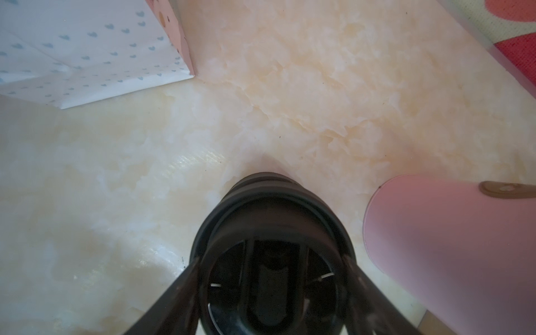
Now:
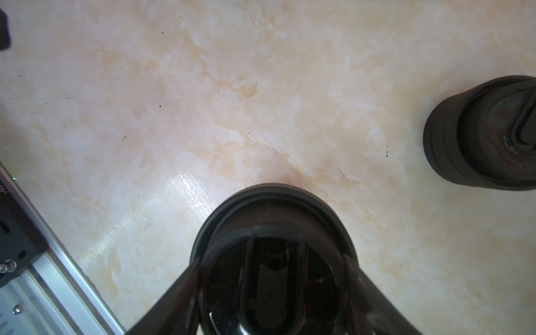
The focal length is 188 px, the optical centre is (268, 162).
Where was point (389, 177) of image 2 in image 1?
hidden
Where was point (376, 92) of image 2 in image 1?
[152, 212]
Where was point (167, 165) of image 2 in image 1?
out of view
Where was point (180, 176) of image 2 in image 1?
out of view
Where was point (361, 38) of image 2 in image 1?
[113, 158]
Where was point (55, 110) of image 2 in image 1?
out of view
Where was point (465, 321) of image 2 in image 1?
out of view
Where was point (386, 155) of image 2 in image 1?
hidden
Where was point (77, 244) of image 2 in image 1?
out of view
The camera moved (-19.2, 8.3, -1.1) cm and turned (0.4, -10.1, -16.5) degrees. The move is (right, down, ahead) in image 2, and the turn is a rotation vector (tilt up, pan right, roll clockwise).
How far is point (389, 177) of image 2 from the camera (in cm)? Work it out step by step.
In image 1: hidden, so can't triangulate
Depth by eye ≈ 19.6 cm
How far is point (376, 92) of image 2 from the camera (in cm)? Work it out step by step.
In image 1: (152, 212)
Lens distortion: small
Corrected for the turn = (152, 212) rotated by (-0.4, 10.1, 16.5) degrees = (185, 181)
Disparity in x = 185 - 376 = -191 px
Pixels from centre = 185 - 268 = -83 px
Depth = (focal length · move right - pixels from centre · move ahead) / disparity = (188 · (-19.2) - (-83) · (-1.1)) / (-191) = (-3609.6 - 91.3) / (-191) = -3700.9 / (-191) = 19.4 cm
